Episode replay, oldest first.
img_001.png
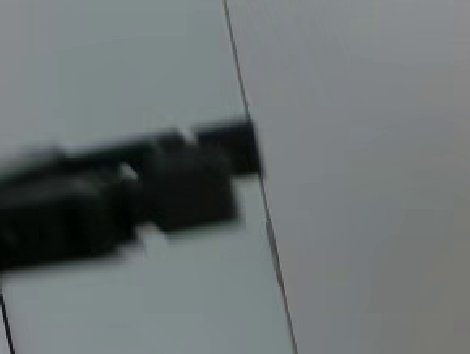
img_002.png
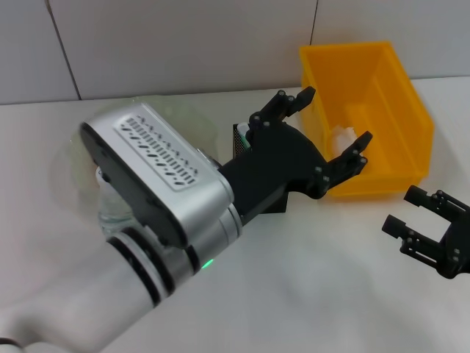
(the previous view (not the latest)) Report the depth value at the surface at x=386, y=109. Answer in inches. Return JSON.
{"result_in": 24.7}
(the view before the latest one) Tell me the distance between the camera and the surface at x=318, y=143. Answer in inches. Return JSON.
{"result_in": 26.5}
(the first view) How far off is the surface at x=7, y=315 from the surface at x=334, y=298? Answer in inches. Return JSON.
{"result_in": 17.6}
